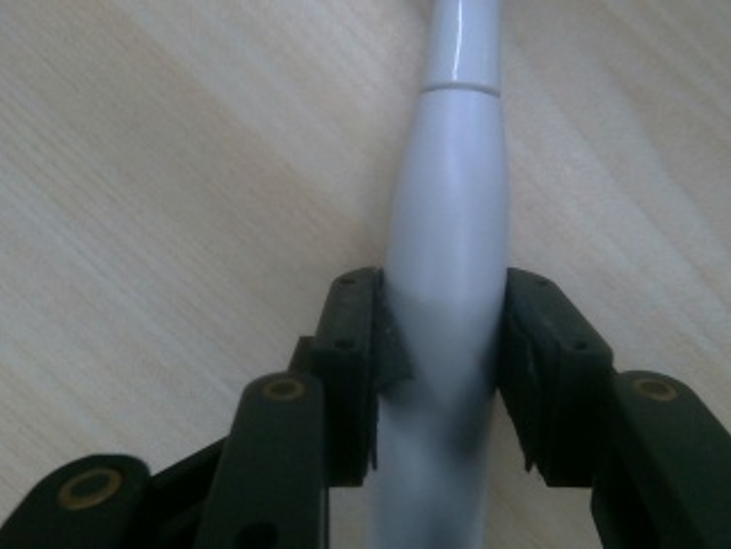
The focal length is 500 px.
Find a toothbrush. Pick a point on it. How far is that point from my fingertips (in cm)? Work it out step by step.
Where the fingertips would meet: at (430, 312), depth ≈ 11.2 cm
Toothbrush: at (444, 268), depth ≈ 8.5 cm
Forward = object depth − fingertip depth = 8.5 − 11.2 = -2.7 cm
Right of the fingertips ≈ 0.0 cm
Down from the fingertips ≈ -0.9 cm
Distance = √(forward² + right² + down²) = √((-2.7)² + 0.0² + (-0.9)²) = 2.8 cm
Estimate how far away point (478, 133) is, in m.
0.084
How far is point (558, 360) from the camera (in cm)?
7.3
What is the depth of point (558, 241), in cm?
11.8
